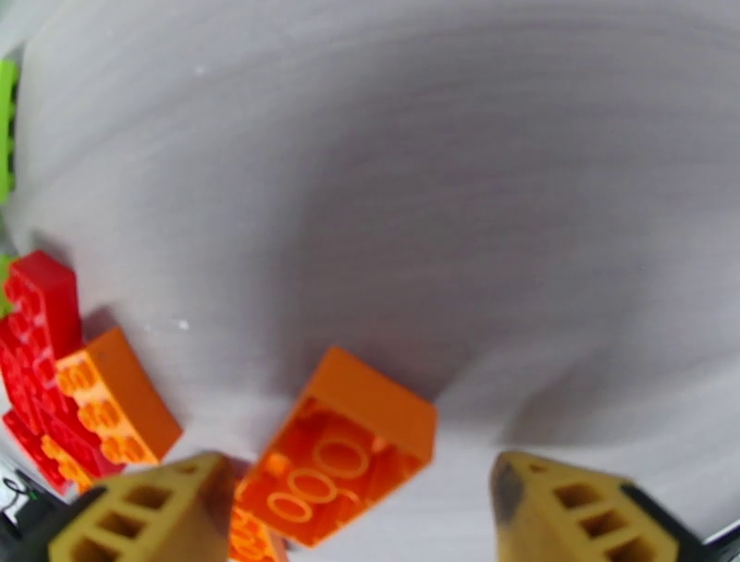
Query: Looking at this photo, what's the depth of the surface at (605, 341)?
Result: 80 millimetres.
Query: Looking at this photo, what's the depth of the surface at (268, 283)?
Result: 93 millimetres.
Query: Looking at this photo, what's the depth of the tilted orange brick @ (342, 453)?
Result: 86 millimetres.
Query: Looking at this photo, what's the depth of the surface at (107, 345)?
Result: 106 millimetres.
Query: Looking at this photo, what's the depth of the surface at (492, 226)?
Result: 77 millimetres.
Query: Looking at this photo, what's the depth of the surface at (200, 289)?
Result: 98 millimetres.
